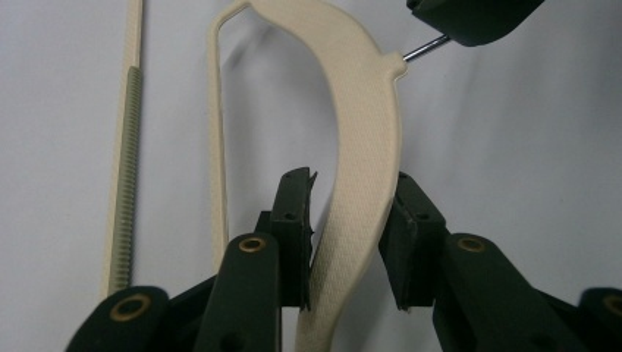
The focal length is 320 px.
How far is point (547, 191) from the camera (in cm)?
11.2
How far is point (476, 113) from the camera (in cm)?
12.8
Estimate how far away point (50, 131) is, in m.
0.165
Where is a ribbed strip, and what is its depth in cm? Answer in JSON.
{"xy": [128, 147], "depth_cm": 14.5}
